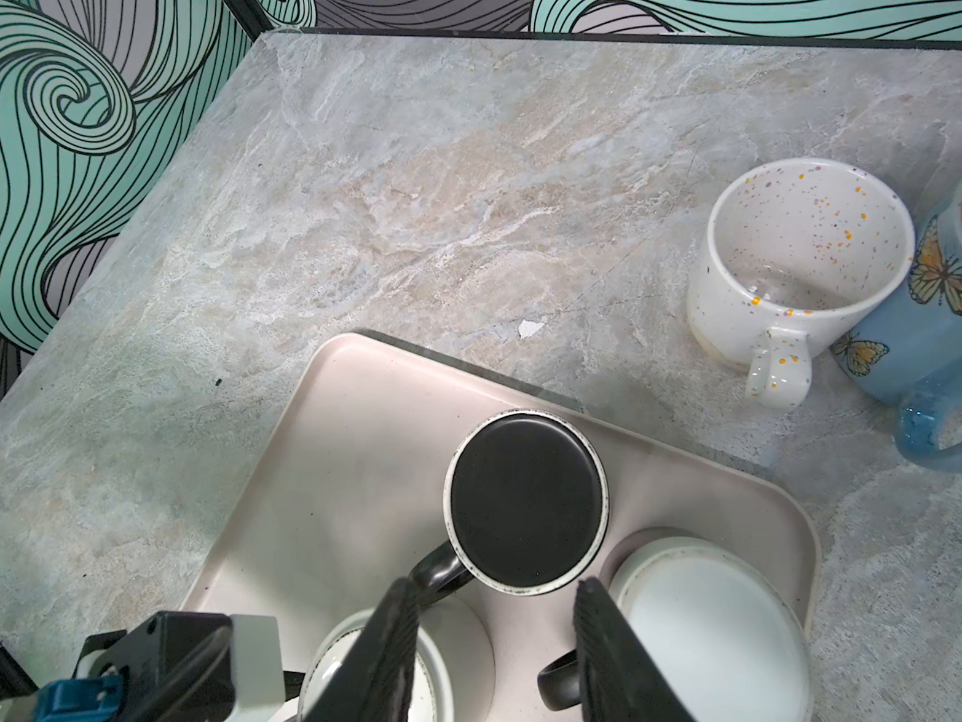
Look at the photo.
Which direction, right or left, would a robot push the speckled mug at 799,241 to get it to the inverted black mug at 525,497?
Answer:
left
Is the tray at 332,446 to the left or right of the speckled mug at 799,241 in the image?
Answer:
left
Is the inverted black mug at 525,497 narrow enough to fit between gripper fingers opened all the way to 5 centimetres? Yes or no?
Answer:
no
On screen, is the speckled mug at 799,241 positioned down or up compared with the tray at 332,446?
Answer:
up
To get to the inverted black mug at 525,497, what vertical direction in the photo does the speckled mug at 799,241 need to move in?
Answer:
down
